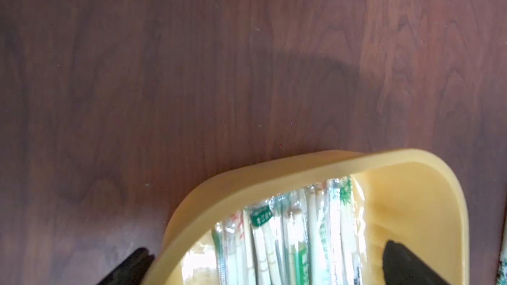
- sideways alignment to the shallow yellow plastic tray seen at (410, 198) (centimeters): right by 8.3
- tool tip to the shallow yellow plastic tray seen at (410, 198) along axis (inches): 1.8
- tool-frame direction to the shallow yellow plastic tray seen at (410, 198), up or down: down
